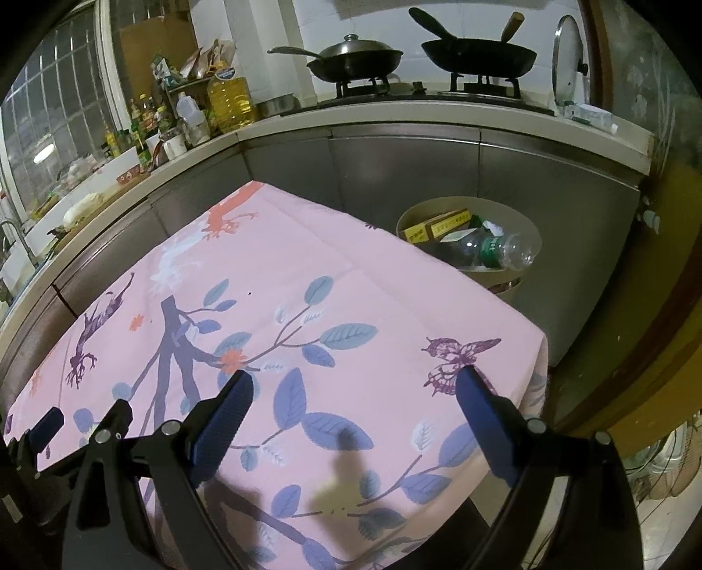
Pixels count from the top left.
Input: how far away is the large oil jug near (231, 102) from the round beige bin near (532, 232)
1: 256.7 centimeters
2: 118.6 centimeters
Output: 2
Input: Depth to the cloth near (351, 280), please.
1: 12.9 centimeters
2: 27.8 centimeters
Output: 2
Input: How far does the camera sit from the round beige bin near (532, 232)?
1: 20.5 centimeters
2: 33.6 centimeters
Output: 2
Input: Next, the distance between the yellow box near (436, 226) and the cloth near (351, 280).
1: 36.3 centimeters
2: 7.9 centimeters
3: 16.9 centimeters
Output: 3
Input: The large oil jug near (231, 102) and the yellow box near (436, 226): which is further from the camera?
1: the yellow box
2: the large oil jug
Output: 2
